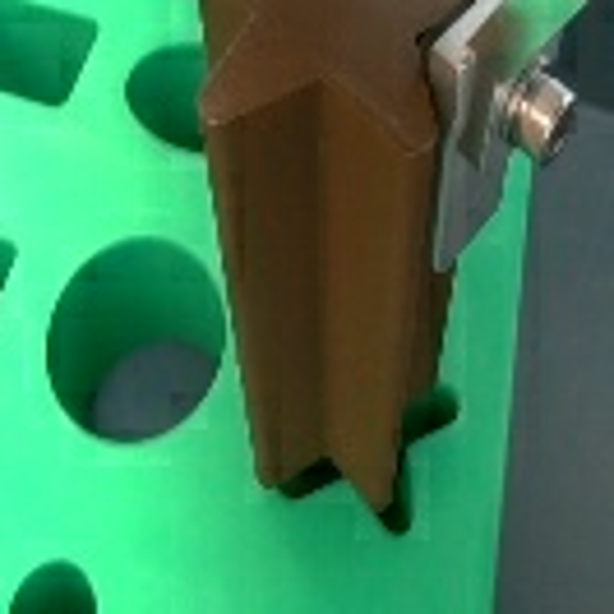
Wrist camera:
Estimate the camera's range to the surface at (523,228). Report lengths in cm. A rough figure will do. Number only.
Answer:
24
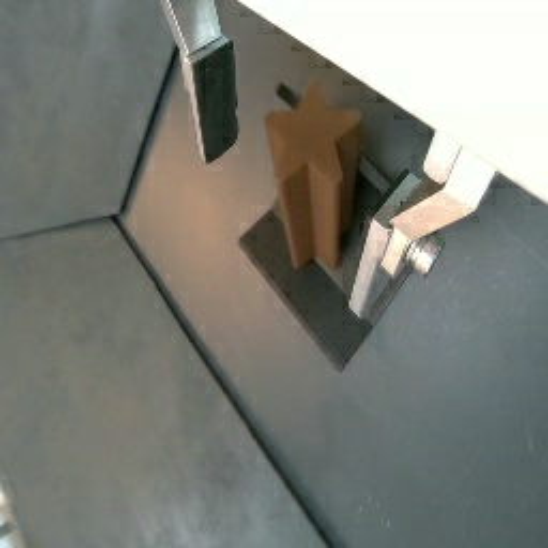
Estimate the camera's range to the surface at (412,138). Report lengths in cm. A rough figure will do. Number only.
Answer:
25
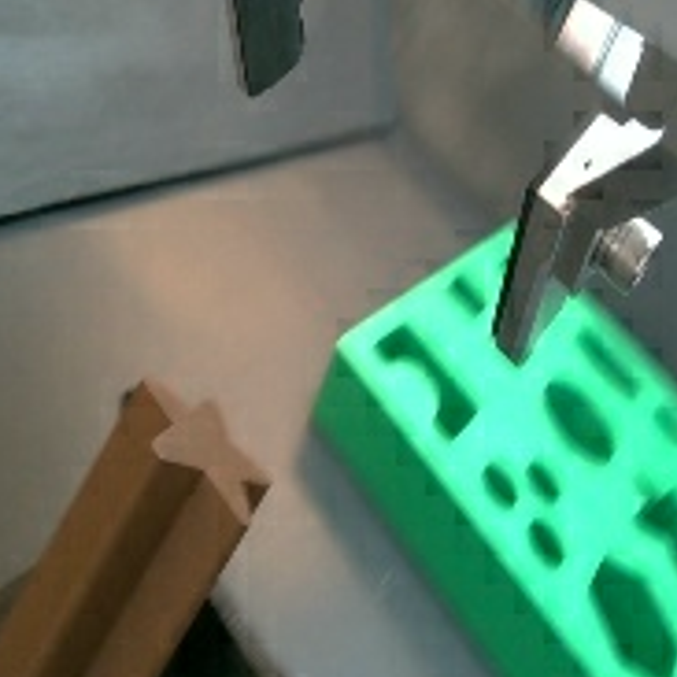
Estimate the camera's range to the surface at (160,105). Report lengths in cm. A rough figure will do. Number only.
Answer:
42
